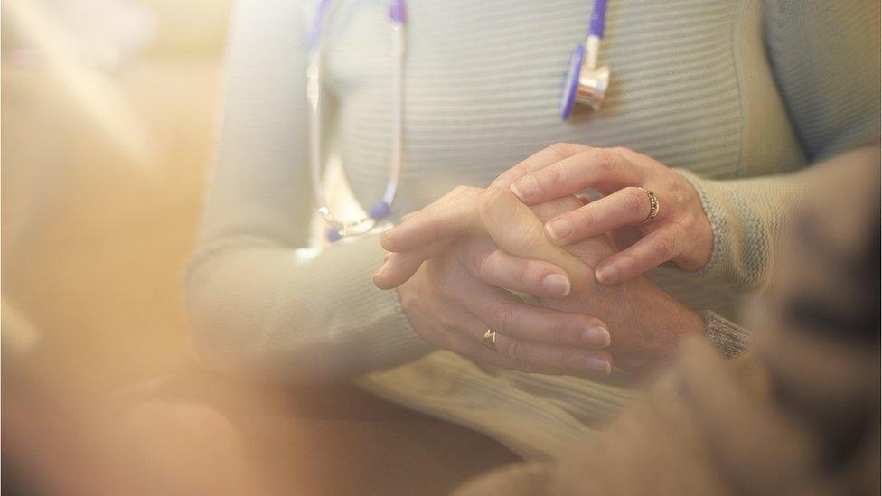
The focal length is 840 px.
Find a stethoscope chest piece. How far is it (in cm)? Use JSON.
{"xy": [583, 84], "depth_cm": 50.6}
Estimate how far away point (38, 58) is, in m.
0.59
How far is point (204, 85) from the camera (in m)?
0.64
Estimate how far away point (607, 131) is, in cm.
50.0
